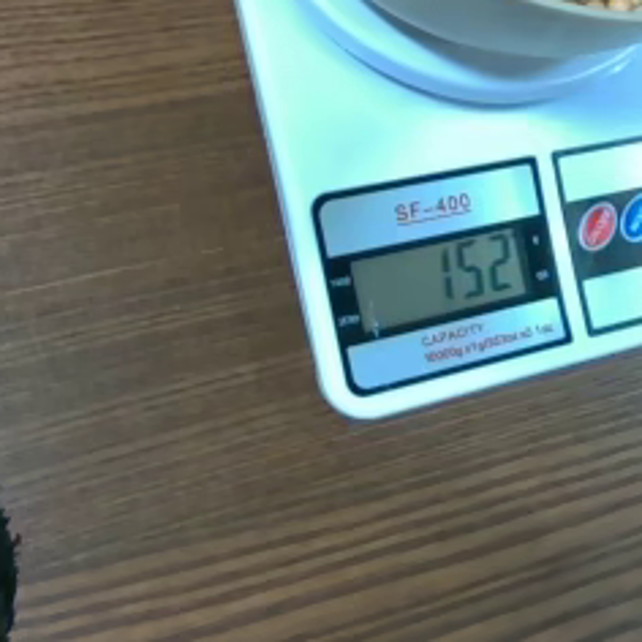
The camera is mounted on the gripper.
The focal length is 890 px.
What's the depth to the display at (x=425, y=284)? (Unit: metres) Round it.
0.25 m, roughly.
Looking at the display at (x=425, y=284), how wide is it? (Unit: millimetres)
Looks like 20 mm.
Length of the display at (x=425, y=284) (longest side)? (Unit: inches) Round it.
Roughly 2 in at its longest.
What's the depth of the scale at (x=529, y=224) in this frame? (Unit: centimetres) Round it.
26 cm, roughly.
